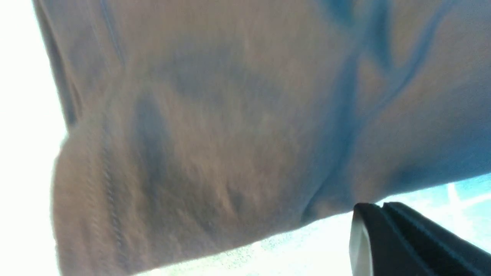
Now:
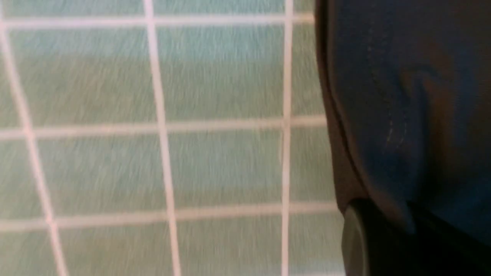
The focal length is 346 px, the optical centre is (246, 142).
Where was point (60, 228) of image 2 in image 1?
out of view
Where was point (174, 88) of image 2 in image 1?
out of view
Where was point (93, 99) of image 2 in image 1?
out of view
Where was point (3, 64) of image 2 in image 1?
out of view
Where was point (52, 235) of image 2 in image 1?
out of view
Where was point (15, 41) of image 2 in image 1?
out of view
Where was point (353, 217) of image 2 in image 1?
on the gripper
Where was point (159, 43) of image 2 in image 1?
out of view
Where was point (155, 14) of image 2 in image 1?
out of view
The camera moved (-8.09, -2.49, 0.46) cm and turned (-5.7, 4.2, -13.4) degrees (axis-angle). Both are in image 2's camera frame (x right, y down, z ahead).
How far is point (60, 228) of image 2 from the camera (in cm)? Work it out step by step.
Same point in image 1: out of view, so can't triangulate
Depth: about 13.9 cm
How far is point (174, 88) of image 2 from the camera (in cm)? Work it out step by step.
Same point in image 1: out of view, so can't triangulate
Depth: about 12.5 cm
